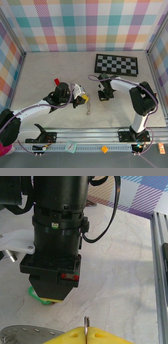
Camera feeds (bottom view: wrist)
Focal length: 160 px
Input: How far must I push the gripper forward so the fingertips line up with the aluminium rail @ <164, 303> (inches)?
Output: 7.8
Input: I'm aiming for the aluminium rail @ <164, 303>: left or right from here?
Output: right
